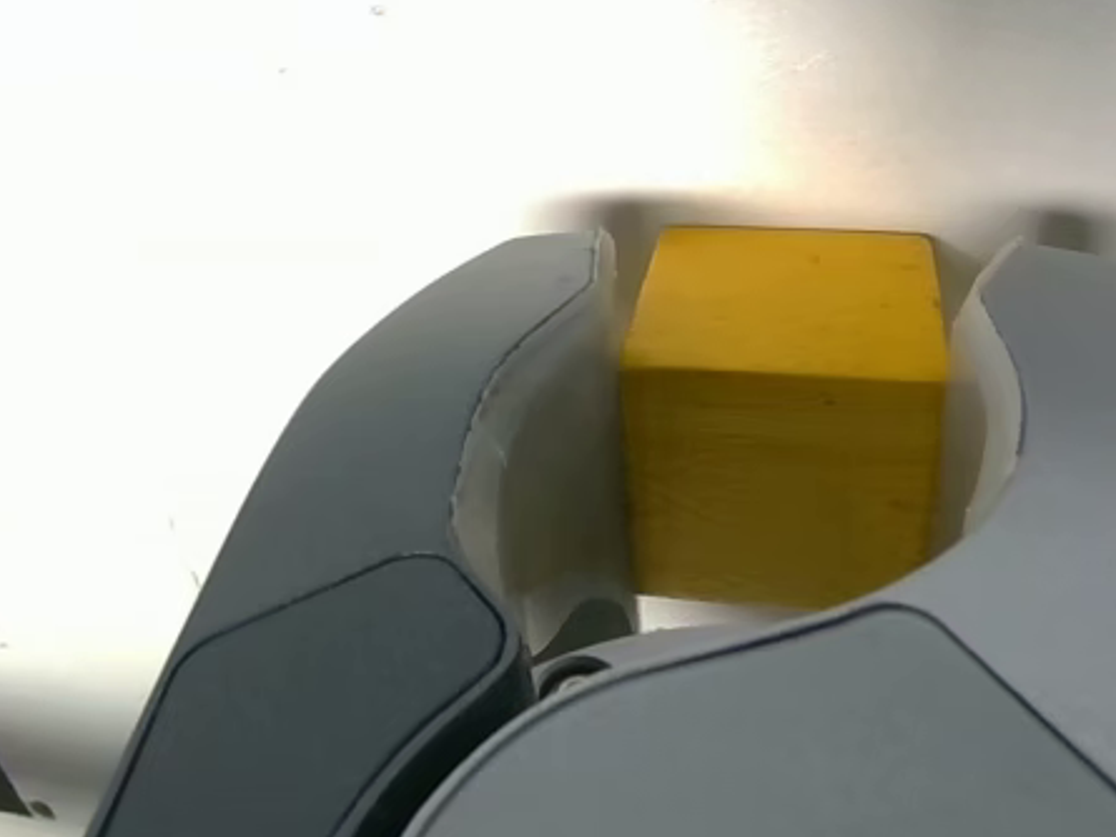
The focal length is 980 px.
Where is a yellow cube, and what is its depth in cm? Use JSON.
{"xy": [783, 374], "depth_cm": 11.5}
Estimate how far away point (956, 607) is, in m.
0.063
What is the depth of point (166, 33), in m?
0.154
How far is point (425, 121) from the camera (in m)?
0.153
